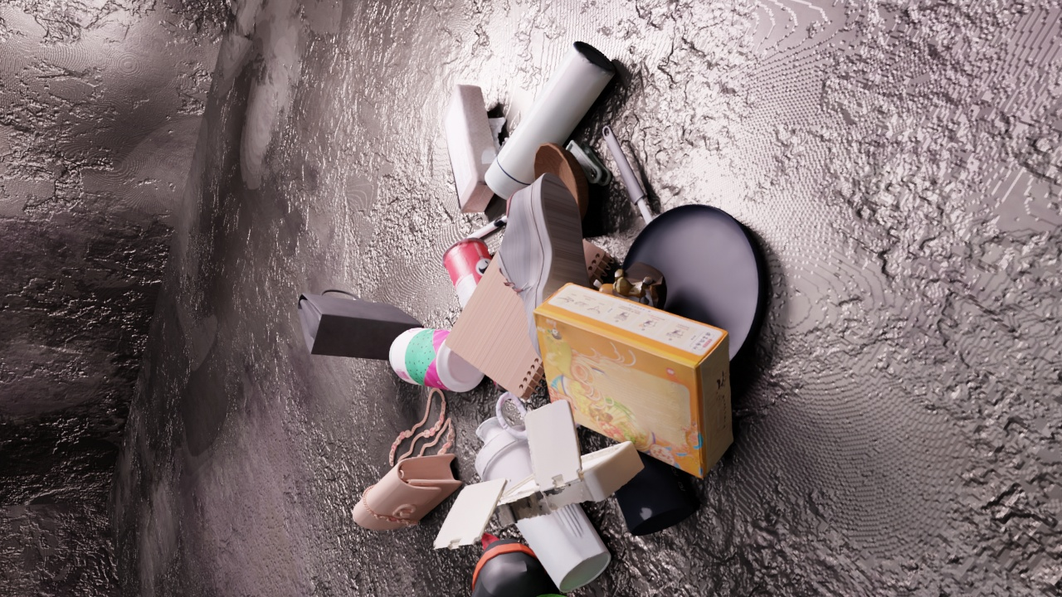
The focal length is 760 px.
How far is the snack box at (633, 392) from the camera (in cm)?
78.5
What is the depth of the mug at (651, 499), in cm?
82.5
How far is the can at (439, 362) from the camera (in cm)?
115.5
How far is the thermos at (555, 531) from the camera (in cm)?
94.0
